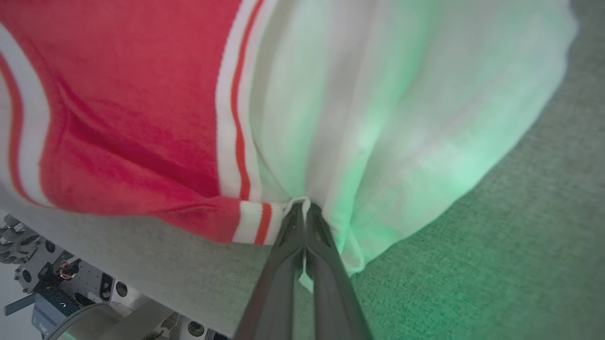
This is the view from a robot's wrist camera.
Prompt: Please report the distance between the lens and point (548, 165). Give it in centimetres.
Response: 6.5

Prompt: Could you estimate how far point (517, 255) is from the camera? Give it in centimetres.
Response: 7.3

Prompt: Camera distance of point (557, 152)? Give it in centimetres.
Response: 6.4

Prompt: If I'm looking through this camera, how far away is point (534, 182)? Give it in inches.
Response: 2.7

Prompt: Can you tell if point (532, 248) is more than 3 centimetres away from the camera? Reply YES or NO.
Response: YES

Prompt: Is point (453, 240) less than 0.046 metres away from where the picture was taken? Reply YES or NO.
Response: NO

